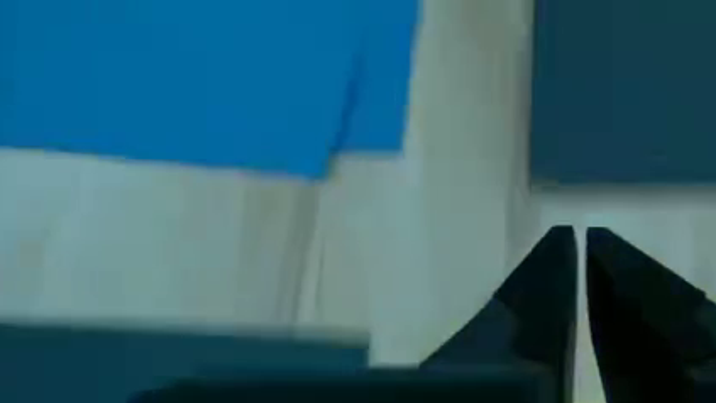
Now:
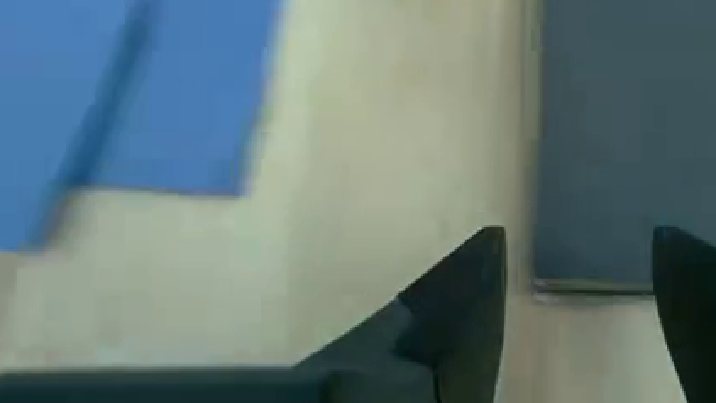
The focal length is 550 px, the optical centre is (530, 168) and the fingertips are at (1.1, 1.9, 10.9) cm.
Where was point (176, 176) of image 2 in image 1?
[374, 143]
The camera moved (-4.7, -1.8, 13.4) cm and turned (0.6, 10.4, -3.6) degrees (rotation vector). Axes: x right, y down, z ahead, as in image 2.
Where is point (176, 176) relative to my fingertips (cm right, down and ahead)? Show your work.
Same point in image 1: (374, 143)
Lens distortion: small
Without the rotation = (374, 143) rotated by (-0.6, -10.4, 3.6) degrees = (261, 133)
Disparity in x = 261 - 176 = 85 px
Pixels from centre = 261 - 530 = -269 px
Depth = (focal length × move right - pixels from centre × move ahead) / disparity = (550 × (-4.7) - (-269) × 13.4) / 85 = (-2585 - (-3604.6)) / 85 = 1019.6 / 85 = 12.0 cm
Right of the camera = (x - centre x) × depth / focal length = (176 - 530) × 12.0 / 550 = -7.7 cm
Down from the camera = (y - centre y) × depth / focal length = (176 - 168) × 12.0 / 550 = 0.2 cm
Offset = (right, down, depth) - fingertips = (-7.7, 0.2, 12.0) - (1.1, 1.9, 10.9) = (-8.8, -1.7, 1.1) cm
Between the fingers? no
